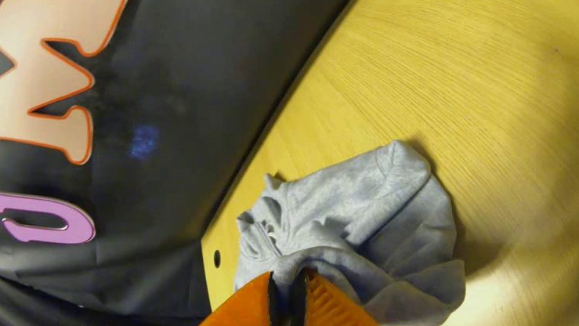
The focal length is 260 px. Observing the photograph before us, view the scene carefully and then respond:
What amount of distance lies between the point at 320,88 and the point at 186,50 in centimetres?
21.5

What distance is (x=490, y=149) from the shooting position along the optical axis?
161 millimetres

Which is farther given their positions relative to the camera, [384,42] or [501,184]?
[384,42]

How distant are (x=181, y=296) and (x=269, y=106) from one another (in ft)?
2.409

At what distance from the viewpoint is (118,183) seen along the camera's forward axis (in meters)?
0.384

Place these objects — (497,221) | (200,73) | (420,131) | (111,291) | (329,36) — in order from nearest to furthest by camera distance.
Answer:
(497,221) → (420,131) → (200,73) → (329,36) → (111,291)

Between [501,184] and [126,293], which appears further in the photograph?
[126,293]

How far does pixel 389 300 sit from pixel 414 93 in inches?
8.93

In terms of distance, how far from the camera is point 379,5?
29.4 cm

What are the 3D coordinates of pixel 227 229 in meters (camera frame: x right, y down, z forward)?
(-0.146, 0.177, 0.562)

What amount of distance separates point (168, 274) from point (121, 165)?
0.450m

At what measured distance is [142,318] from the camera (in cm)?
60.5

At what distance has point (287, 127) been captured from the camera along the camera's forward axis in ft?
1.436

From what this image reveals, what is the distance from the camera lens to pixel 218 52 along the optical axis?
314 mm

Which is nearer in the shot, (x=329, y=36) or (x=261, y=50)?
(x=261, y=50)

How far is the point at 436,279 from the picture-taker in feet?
0.442

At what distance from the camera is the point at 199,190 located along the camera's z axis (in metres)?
0.487

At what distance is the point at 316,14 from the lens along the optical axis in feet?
1.053

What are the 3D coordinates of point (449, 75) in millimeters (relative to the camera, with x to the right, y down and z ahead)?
(161, -101, 202)

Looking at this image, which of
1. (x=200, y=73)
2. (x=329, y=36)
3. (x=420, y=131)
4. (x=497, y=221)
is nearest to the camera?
(x=497, y=221)

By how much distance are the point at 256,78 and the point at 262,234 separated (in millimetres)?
287

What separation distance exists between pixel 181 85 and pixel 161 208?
294 millimetres

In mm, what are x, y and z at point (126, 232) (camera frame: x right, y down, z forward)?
(-365, 174, 457)
